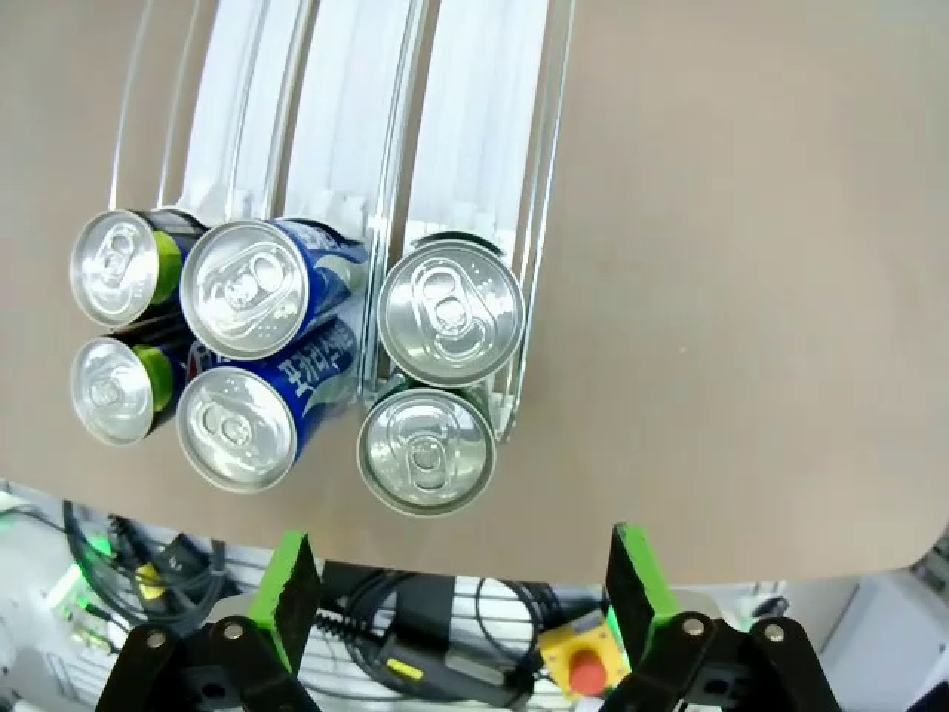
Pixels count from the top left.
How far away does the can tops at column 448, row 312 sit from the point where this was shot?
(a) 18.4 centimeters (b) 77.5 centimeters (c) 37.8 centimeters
(a) 18.4 centimeters
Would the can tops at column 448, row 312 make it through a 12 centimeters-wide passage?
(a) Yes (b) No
(a) Yes
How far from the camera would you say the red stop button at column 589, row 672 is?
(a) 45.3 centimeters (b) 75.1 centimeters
(a) 45.3 centimeters
